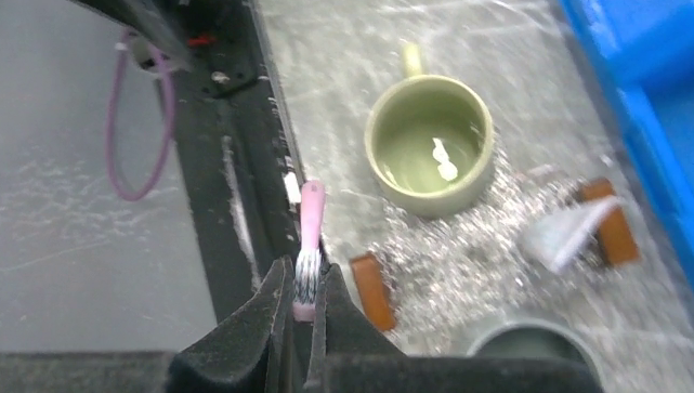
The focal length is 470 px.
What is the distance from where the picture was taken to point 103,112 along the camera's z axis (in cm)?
52.2

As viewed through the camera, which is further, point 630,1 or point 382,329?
point 630,1

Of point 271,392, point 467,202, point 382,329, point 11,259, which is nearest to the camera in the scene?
point 271,392

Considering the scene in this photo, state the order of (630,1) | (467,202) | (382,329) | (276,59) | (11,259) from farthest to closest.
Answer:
1. (11,259)
2. (276,59)
3. (630,1)
4. (467,202)
5. (382,329)

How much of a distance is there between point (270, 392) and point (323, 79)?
0.432m

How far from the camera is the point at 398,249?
42.9cm

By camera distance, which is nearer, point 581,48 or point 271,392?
point 271,392

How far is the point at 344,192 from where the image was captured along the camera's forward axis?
17.63 inches

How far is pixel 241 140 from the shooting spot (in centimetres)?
47.8

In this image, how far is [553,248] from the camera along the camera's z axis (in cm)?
26.2

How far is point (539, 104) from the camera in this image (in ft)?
1.370

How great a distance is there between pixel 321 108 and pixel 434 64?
0.378 feet

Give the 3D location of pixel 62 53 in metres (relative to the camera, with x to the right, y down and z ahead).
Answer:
(-0.340, -0.171, 0.548)

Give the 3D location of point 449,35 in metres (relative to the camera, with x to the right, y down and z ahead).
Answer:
(0.095, -0.150, 0.445)

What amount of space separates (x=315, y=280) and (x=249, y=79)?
15.46 inches

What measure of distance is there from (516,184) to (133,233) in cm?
38.7

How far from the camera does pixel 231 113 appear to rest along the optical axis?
484 millimetres

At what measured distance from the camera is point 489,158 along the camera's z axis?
34.6cm

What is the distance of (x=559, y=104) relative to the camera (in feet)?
1.359

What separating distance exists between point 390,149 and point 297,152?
0.095 meters

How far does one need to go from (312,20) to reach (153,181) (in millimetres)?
237

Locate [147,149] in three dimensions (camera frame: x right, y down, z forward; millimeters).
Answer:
(-216, -50, 502)
